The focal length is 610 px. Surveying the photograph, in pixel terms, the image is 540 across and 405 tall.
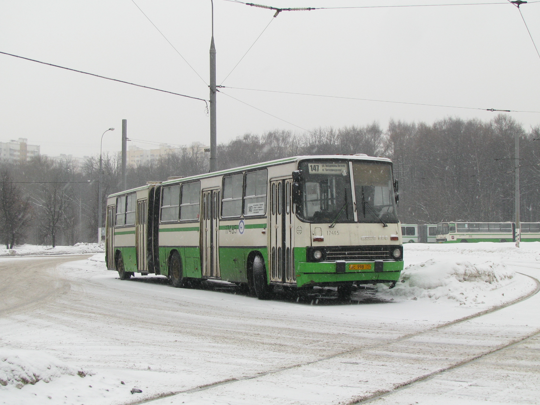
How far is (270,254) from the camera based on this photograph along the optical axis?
1346 cm

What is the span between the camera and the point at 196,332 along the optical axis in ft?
30.2

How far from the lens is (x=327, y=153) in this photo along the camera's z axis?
53911mm

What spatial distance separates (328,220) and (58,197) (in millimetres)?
68029

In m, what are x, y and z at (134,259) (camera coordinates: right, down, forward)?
(-4.75, 2.00, 21.61)

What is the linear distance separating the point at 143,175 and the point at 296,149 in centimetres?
2533

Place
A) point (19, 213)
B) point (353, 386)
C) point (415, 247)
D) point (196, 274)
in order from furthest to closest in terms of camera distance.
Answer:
point (19, 213) → point (415, 247) → point (196, 274) → point (353, 386)

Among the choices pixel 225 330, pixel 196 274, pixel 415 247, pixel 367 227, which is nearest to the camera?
pixel 225 330

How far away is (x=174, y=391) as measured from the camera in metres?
5.56

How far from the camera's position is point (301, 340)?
838 centimetres

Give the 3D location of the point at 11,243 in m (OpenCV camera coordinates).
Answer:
(-24.57, 3.87, 58.69)

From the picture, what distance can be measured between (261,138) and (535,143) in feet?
94.1

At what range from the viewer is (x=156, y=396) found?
17.7ft

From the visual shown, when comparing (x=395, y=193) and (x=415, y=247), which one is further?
(x=415, y=247)

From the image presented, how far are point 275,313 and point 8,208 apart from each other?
5309cm

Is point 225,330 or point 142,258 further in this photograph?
point 142,258

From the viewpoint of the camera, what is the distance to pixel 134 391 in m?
5.53

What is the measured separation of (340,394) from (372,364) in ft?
4.42

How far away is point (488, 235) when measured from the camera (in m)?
64.3

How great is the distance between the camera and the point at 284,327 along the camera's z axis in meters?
9.68

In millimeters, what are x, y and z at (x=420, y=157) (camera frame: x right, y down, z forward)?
(17374, -5259, 70661)

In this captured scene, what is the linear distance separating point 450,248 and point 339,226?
105ft
